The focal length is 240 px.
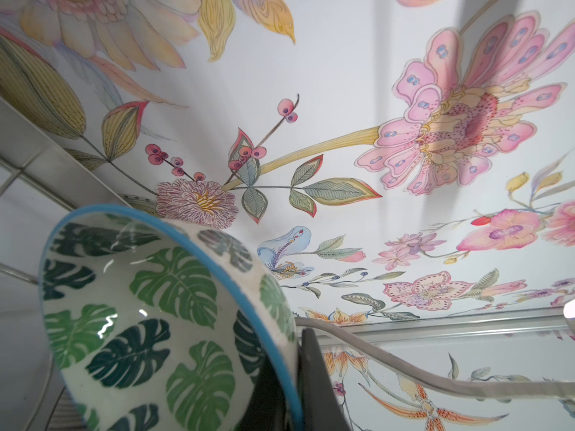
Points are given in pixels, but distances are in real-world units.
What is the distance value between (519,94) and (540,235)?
0.24 m

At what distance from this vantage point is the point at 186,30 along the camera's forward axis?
0.460 feet

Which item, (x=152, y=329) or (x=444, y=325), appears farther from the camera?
(x=444, y=325)

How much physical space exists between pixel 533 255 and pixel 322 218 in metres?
0.33

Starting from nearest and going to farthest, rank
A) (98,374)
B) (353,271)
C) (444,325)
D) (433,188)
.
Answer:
(98,374), (433,188), (353,271), (444,325)

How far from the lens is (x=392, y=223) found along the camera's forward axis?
300mm

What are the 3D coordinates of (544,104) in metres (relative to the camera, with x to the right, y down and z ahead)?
(0.199, -0.080, 0.179)

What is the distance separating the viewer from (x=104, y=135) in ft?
0.61

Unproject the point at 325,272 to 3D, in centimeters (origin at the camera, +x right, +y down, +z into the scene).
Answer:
(6.4, 8.8, 40.5)

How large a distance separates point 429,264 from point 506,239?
100mm

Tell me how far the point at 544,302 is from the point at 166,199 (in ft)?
2.25

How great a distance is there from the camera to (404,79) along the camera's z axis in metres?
0.17

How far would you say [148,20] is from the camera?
0.14 m

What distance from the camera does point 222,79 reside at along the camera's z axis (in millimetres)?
163

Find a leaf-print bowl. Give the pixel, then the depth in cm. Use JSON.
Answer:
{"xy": [163, 317], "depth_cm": 12.8}

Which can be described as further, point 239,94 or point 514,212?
point 514,212

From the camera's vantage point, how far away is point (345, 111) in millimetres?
185

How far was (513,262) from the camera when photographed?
0.36 metres
